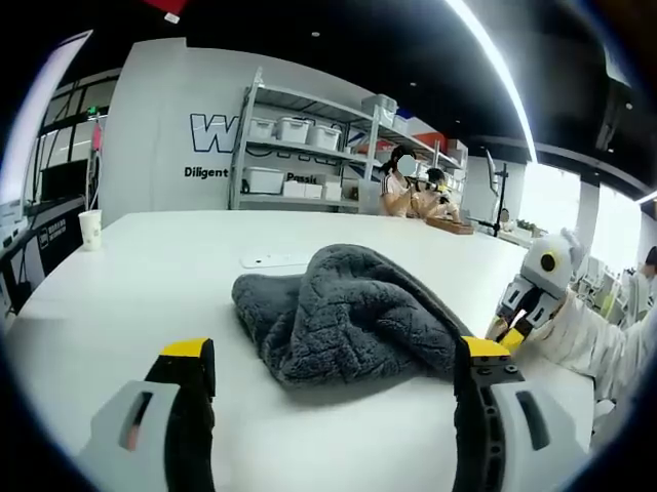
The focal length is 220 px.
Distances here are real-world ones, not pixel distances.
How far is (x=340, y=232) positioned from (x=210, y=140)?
7.287ft

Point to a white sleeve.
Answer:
(580, 333)

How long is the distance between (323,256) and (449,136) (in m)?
5.906

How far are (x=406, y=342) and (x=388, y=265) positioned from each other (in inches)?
3.22

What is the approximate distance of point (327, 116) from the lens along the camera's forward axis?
255.1 centimetres

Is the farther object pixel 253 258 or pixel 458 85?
pixel 458 85

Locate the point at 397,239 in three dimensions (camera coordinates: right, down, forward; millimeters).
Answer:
(237, -24, 763)

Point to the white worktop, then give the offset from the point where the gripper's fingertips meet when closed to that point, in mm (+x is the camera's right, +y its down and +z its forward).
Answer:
(154, 277), offset (-280, -1, 132)

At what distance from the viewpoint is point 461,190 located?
4.210m

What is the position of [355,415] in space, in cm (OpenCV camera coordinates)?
(1.8, 13.1, 12.9)

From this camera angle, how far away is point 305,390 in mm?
150

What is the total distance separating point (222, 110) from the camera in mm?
1921

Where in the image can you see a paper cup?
[90, 228]

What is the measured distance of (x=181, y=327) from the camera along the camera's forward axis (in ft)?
0.598

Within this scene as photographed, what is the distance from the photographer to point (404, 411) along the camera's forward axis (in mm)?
132

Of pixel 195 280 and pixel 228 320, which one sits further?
pixel 195 280

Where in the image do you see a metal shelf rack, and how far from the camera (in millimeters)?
[308,149], 2041 millimeters

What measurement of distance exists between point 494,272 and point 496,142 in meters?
5.592

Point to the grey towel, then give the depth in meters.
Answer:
(344, 318), 0.162 meters

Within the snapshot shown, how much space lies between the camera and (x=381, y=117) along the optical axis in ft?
8.121

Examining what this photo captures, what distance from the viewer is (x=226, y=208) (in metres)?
2.355

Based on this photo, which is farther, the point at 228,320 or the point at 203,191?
the point at 203,191
